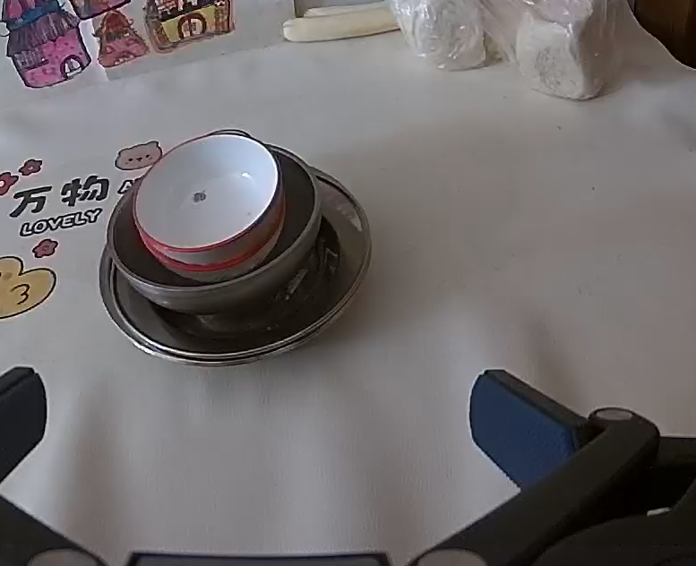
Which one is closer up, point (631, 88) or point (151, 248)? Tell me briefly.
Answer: Going with point (151, 248).
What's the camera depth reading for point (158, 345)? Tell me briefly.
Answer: It's 0.353 m away.
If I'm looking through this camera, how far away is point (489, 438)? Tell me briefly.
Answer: It's 0.124 m away.
